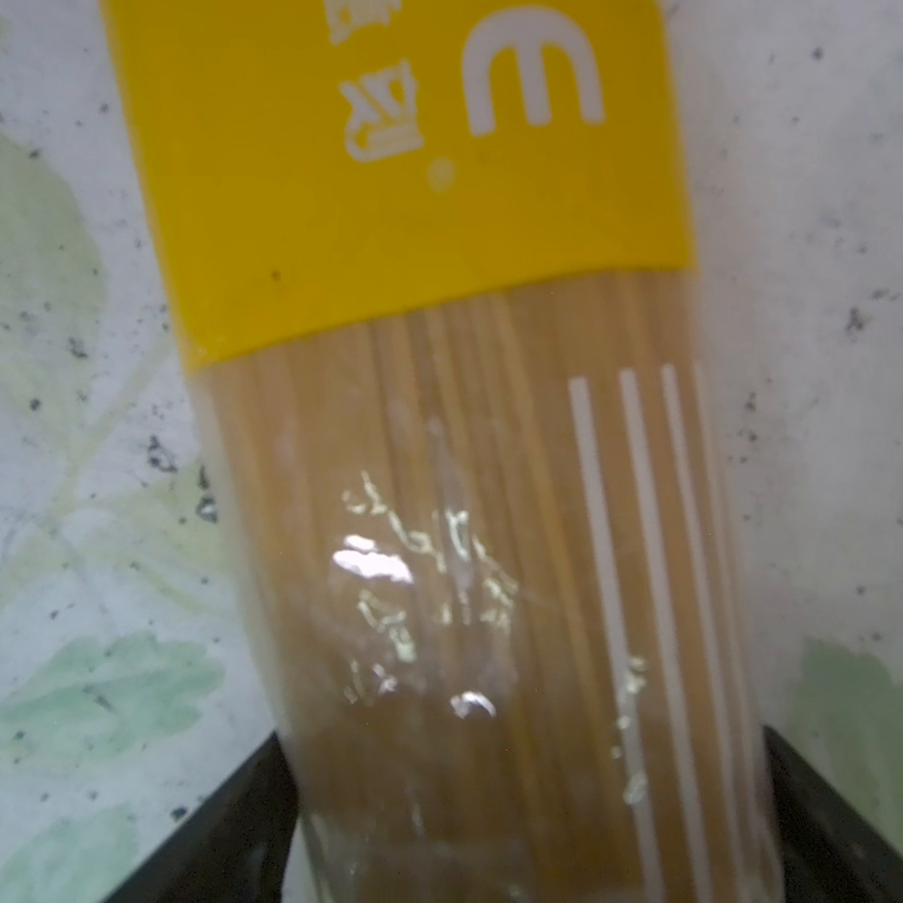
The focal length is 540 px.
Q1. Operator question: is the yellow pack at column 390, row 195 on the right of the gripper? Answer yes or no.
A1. no

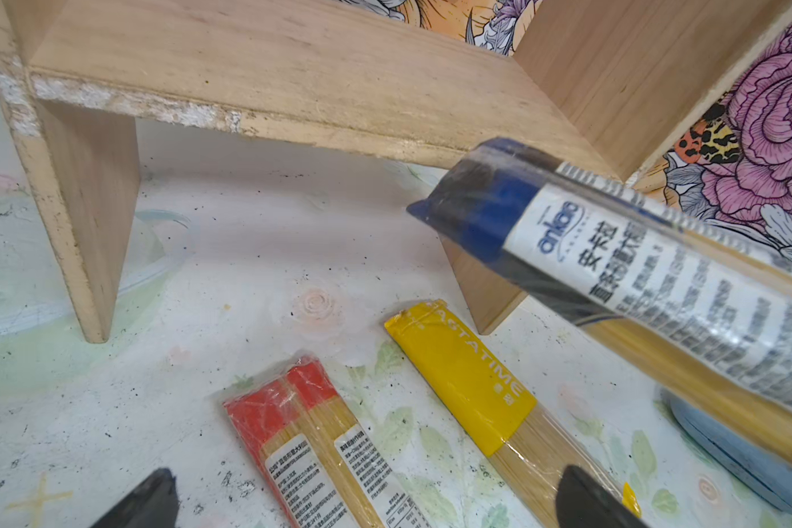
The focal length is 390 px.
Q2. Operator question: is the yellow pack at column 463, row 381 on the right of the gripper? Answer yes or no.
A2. yes

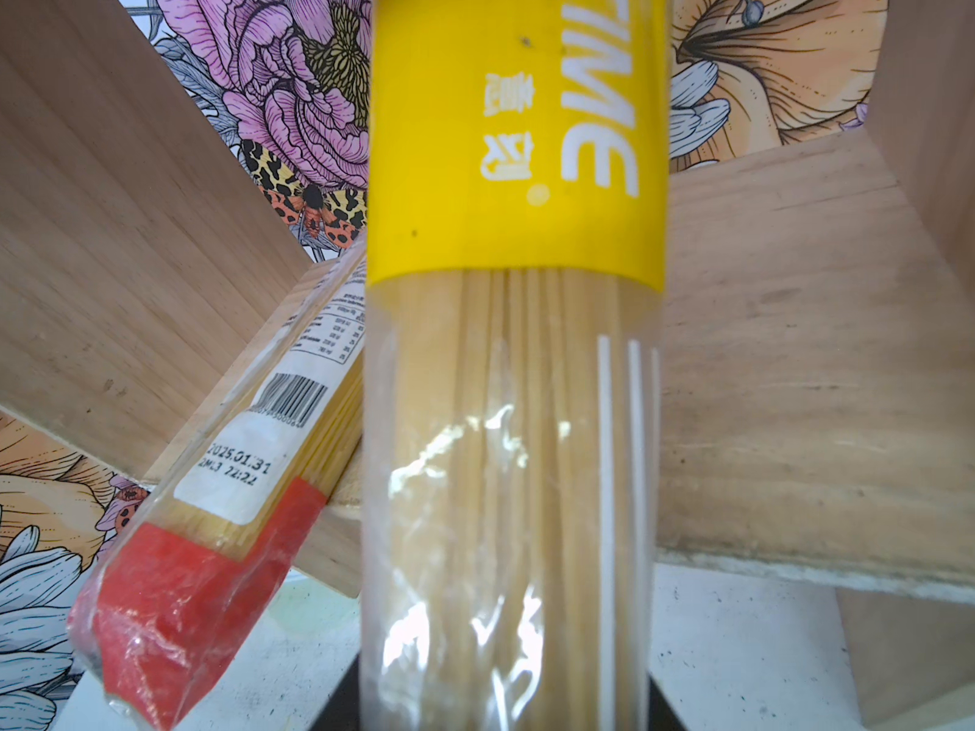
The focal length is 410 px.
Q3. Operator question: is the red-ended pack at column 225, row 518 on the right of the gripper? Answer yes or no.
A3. no

